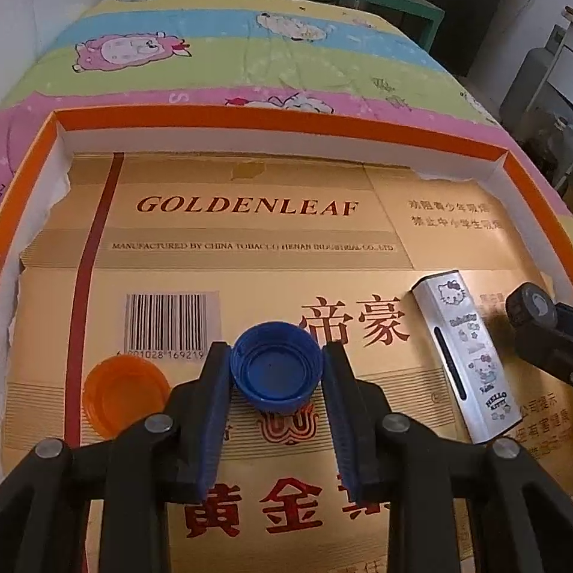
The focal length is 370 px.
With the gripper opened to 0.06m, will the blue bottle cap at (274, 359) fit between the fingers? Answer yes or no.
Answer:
yes
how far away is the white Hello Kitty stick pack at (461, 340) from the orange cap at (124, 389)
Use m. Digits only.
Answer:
0.131
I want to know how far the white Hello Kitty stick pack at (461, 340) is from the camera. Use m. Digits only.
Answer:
0.139
